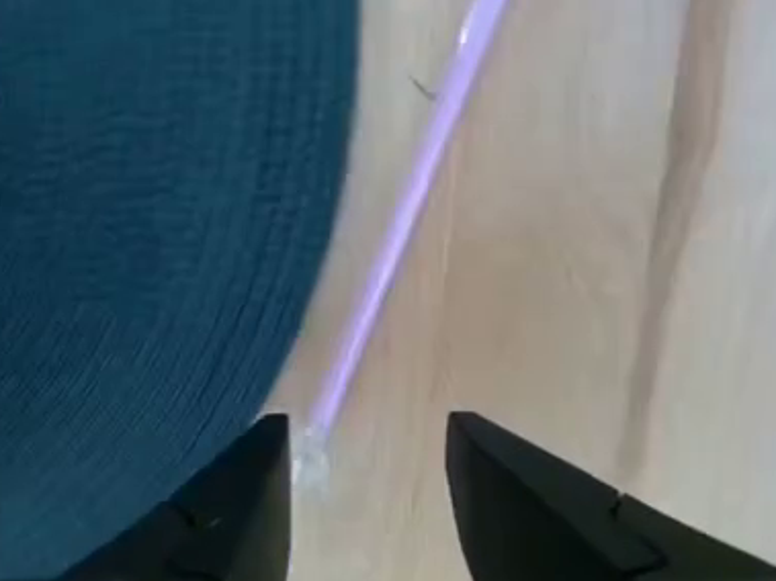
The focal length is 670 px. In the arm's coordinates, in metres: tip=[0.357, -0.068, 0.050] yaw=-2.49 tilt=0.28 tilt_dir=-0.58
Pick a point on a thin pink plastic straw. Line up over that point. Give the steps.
Thin pink plastic straw: pixel (381, 279)
Where the gripper would land: (366, 377)
Offset right in the image ≈ 0.004 m
Offset up in the image ≈ 0.025 m
Image right, in the arm's axes = (cos(yaw), sin(yaw)) = (cos(-2.49), sin(-2.49)) = (-0.795, -0.606)
Image up, in the arm's axes = (-sin(yaw), cos(yaw)) = (0.606, -0.795)
Move = offset right * image right + offset up * image up = 0.004 * (-0.795, -0.606) + 0.025 * (0.606, -0.795) = (0.012, -0.022) m
Goal = tip + move = (0.357, -0.068) + (0.012, -0.022) = (0.369, -0.090) m
Length of the move = sqrt(0.012^2 + (-0.022)^2) = 0.025 m
Lined up before moving (within 0.02 m)? 0.025 >= 0.02, so no
